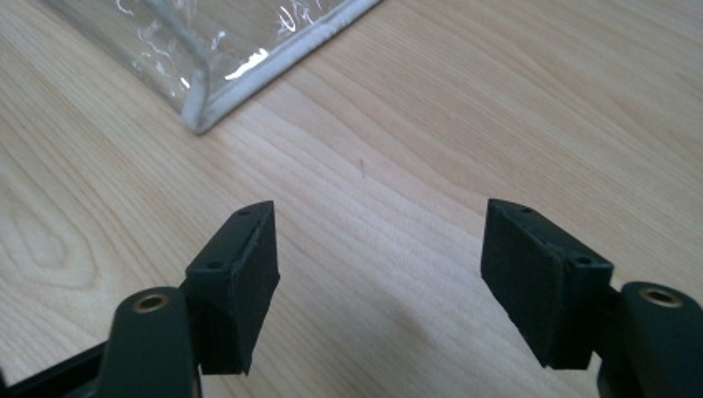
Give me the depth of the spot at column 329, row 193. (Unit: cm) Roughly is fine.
15
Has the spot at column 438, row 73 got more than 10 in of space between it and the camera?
No
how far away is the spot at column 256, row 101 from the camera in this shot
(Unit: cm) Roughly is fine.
17
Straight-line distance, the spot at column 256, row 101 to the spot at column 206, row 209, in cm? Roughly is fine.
6
